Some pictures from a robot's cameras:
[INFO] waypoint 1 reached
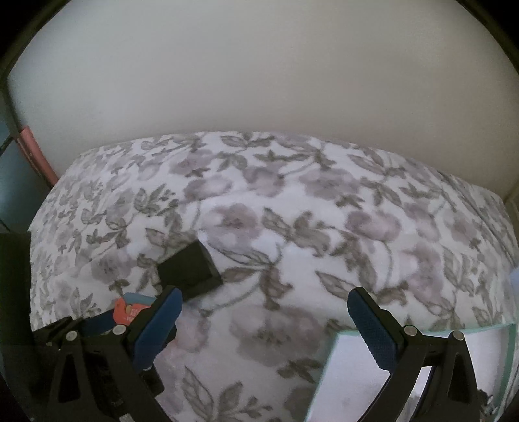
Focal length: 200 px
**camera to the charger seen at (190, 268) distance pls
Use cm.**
16.4 centimeters, roughly.

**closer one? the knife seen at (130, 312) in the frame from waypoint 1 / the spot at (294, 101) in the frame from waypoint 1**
The knife seen at (130, 312) in the frame from waypoint 1 is nearer.

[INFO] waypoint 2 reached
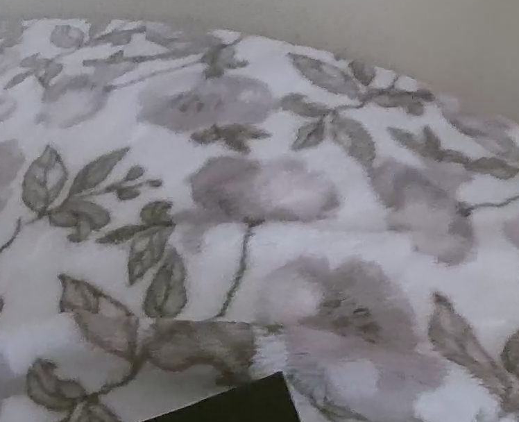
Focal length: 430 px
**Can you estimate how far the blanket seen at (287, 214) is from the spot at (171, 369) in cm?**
Approximately 8.6 centimeters.

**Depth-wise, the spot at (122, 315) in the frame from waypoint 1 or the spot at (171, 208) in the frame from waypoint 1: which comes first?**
Going with the spot at (122, 315) in the frame from waypoint 1.

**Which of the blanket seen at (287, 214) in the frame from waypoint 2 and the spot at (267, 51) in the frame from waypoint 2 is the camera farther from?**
Farther: the spot at (267, 51) in the frame from waypoint 2

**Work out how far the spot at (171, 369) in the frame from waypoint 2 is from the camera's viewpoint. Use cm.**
It's roughly 13.3 centimeters from the lens.

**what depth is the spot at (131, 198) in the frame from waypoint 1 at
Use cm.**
Looks like 26.7 centimeters.

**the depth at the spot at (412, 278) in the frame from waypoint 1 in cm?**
15.7 centimeters, roughly.

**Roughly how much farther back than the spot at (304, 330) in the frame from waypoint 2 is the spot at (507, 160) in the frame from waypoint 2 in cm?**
Roughly 8.3 centimeters farther from the camera.

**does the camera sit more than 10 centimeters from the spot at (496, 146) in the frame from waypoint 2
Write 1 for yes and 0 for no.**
1

